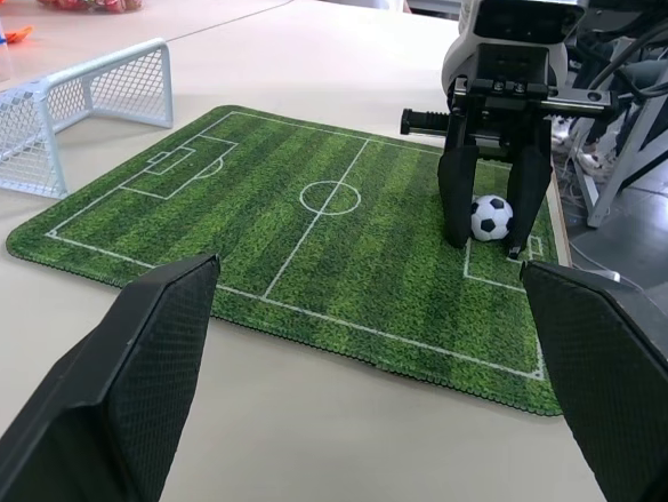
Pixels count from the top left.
In camera coordinates, the ball at (490, 216) has a depth of 21 centimeters.
In camera coordinates, the spot at (423, 417) has a depth of 14 centimeters.
In camera coordinates, the spot at (274, 439) has a depth of 13 centimeters.
In camera coordinates, the spot at (198, 317) has a depth of 9 centimeters.
In camera coordinates, the spot at (114, 360) has a depth of 6 centimeters.
In camera coordinates, the spot at (633, 308) has a depth of 7 centimeters.
